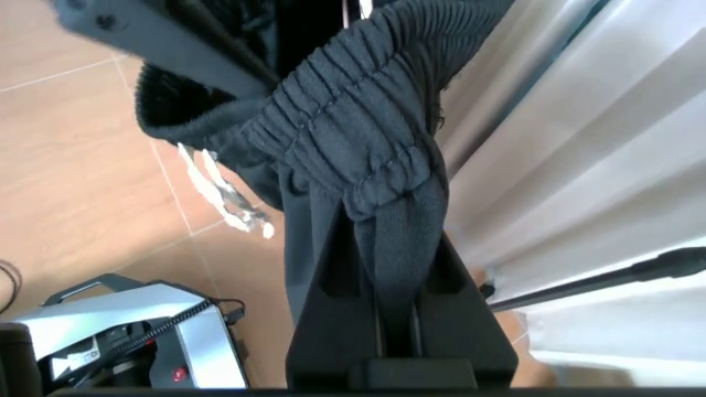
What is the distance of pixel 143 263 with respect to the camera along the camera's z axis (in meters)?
1.124

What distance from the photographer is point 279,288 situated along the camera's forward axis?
1.158 m

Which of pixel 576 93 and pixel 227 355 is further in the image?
pixel 227 355

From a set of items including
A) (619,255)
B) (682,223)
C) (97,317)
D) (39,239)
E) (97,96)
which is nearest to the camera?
(682,223)

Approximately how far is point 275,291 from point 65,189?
2.542 feet

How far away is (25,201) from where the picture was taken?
3.727 ft

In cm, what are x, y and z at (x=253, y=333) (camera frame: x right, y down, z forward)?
(-29.9, 41.8, 109.6)

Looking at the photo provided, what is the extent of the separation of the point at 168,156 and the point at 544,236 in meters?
1.242

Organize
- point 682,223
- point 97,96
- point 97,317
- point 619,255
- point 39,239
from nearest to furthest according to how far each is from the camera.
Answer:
point 682,223
point 619,255
point 97,317
point 39,239
point 97,96

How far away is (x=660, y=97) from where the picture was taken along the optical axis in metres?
0.535

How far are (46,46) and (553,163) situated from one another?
1.786 metres

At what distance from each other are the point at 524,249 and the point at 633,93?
571 mm

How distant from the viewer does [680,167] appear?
0.588 metres

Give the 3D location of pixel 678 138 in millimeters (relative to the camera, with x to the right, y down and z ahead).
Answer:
(512, -93, 552)

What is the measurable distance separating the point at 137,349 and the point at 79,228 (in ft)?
1.734

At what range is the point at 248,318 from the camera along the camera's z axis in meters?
1.111

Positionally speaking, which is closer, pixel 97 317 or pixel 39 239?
pixel 97 317

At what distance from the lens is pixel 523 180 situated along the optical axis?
3.024 feet

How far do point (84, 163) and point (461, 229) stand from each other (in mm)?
1330

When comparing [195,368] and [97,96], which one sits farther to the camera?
[97,96]

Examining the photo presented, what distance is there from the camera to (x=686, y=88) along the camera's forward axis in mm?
500

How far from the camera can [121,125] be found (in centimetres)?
128.9

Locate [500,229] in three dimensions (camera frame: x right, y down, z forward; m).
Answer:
(0.420, 0.090, 0.999)
